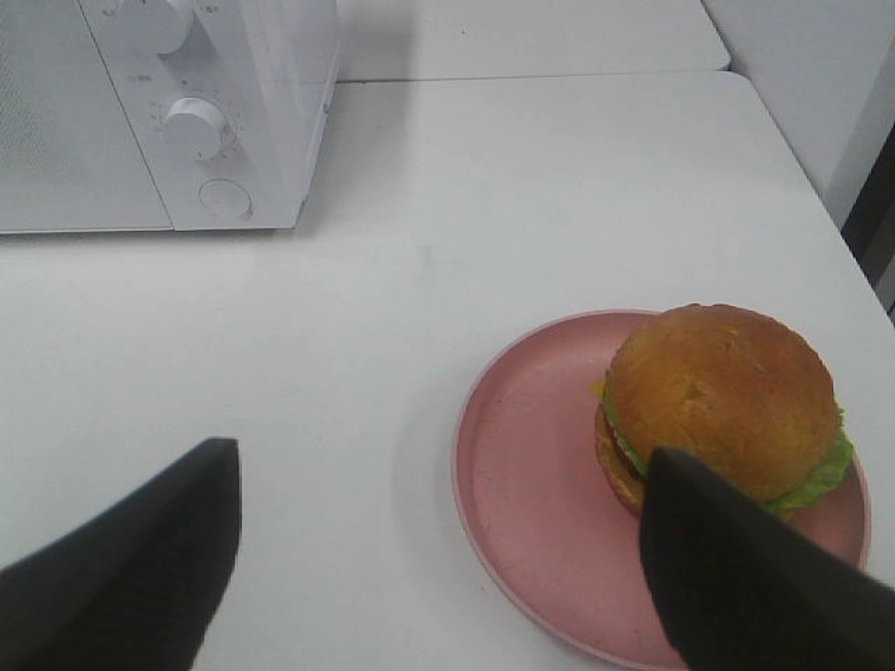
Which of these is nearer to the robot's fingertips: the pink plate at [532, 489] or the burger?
burger
